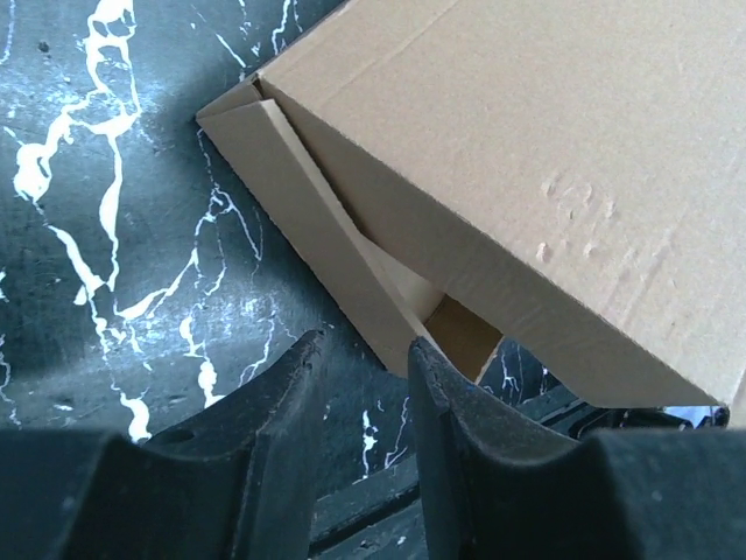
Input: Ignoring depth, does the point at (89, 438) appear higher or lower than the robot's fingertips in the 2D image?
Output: Lower
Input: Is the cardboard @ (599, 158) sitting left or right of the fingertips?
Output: Right
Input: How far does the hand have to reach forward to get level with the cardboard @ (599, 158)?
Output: 0.068 meters
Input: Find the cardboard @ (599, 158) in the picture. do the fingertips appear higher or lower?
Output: Lower
